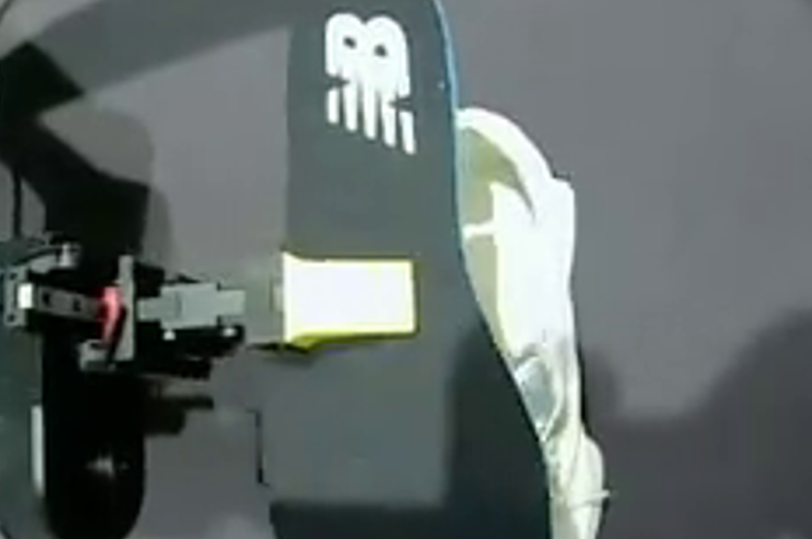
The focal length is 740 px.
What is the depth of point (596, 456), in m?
0.413
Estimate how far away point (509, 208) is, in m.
0.421
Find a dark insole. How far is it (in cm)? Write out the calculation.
Location: (407, 488)
Edges: (264, 387), (489, 337)
Span in the image = sqrt((489 - 264)^2 + (387 - 337)^2) = 230 px
True span: about 7.4 cm
Depth = focal length * true span / span in the image = 740 * 7.4 / 230 = 23.8 cm
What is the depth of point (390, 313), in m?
0.224
